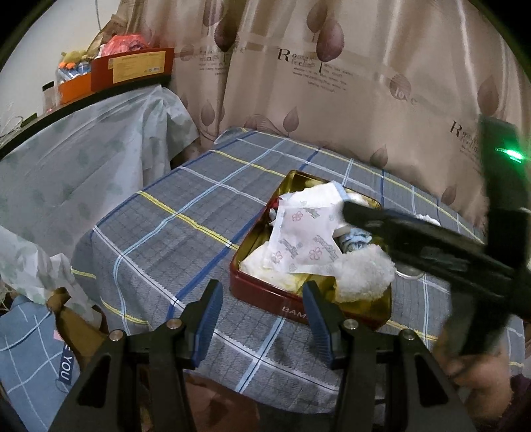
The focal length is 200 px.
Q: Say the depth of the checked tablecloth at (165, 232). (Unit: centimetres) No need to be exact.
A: 27 centimetres
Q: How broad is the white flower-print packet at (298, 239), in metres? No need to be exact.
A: 0.07 metres
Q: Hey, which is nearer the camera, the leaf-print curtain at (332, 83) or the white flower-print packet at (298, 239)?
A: The white flower-print packet
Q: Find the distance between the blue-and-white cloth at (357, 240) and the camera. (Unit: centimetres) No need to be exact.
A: 25 centimetres
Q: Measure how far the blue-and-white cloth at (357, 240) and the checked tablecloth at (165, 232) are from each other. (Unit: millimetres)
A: 264 millimetres
